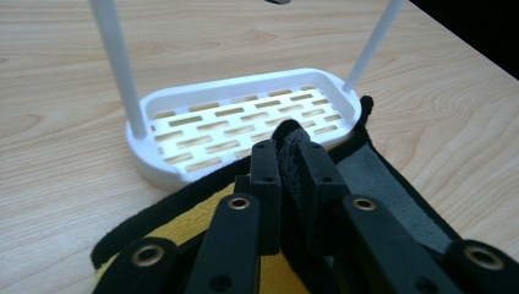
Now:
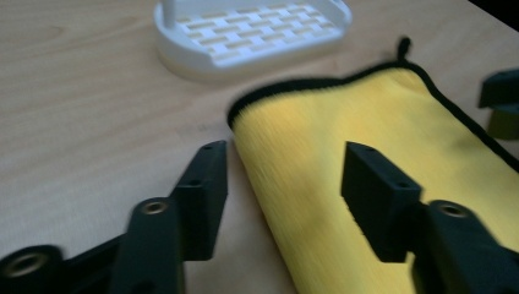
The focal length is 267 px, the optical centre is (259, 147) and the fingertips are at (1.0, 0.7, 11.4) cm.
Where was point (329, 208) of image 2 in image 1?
out of view
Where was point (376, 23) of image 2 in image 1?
[395, 107]
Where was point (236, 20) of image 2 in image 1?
[228, 113]
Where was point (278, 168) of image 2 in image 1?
out of view
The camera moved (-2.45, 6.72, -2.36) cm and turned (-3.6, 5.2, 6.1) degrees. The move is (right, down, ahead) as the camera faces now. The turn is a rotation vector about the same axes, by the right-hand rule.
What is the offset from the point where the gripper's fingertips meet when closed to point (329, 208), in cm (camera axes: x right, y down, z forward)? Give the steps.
Same point in image 1: out of view, so can't triangulate
Depth ≈ 10.8 cm
Right of the camera = (x - centre x) × depth / focal length = (329 - 259) × 10.8 / 267 = 2.8 cm
Down from the camera = (y - centre y) × depth / focal length = (208 - 147) × 10.8 / 267 = 2.5 cm
From the fingertips = (right, down, depth) - fingertips = (2.8, 2.5, 10.8) - (1.0, 0.7, 11.4) = (1.8, 1.8, -0.6) cm
If I closed now, would that point be between the fingertips? maybe
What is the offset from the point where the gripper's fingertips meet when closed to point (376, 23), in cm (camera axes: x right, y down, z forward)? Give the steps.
Same point in image 1: (395, 107)
Lens distortion: small
With the camera's turn undone = (395, 107) rotated by (3.6, -5.2, -6.1) degrees = (362, 79)
Shift in y = 79 - 23 = 56 px
Pixels from centre = 79 - 147 = -68 px
Depth = (focal length × move down - pixels from centre × move ahead) / shift = (267 × 6.72 - (-68) × (-2.36)) / 56 = (1794.24 - 160.48) / 56 = 1633.76 / 56 = 29.2 cm
Right of the camera = (x - centre x) × depth / focal length = (376 - 259) × 29.2 / 267 = 12.8 cm
Down from the camera = (y - centre y) × depth / focal length = (23 - 147) × 29.2 / 267 = -13.6 cm
From the fingertips = (right, down, depth) - fingertips = (12.8, -13.6, 29.2) - (1.0, 0.7, 11.4) = (11.8, -14.3, 17.8) cm
If I closed now, would that point be between the fingertips? no
